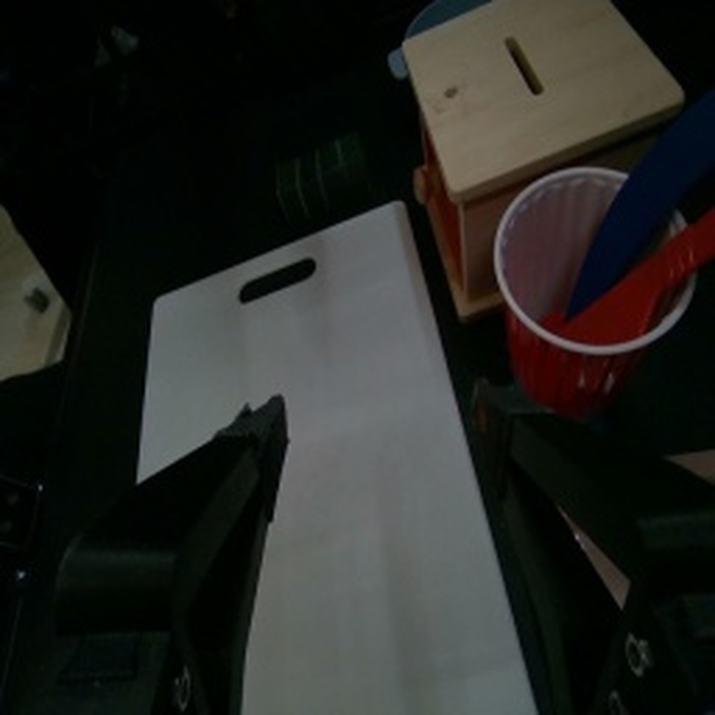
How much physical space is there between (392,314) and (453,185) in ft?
0.396

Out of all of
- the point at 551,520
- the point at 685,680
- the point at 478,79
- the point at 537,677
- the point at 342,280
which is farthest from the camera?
the point at 342,280

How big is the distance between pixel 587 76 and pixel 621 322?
170 millimetres

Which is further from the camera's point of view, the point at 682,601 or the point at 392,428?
the point at 392,428

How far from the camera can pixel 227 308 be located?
452 mm

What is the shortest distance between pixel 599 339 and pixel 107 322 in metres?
0.481

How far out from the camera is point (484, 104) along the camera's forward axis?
0.329 meters

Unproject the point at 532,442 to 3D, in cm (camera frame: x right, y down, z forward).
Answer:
(4.2, 1.6, 10.6)

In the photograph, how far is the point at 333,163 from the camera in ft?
1.505

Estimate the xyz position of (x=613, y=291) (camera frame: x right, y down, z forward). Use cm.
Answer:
(13.3, -2.5, 22.8)

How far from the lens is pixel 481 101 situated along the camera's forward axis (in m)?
0.332

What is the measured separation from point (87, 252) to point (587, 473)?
0.620m

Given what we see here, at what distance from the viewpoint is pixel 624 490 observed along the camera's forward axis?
0.265ft

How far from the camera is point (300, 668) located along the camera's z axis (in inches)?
11.40

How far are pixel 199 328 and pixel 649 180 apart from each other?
0.388 m

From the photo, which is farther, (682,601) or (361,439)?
(361,439)

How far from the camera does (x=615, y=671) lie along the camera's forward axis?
0.080m

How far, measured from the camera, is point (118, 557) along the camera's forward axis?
71 millimetres

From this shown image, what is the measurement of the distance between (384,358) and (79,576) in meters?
0.319

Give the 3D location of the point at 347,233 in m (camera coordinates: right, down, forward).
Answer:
(-0.013, -0.096, 0.459)

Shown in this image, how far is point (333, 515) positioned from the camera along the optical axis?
0.331 metres

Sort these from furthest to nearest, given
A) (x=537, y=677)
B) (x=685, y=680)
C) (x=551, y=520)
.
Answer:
(x=537, y=677) > (x=551, y=520) > (x=685, y=680)

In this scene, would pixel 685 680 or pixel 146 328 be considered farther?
pixel 146 328
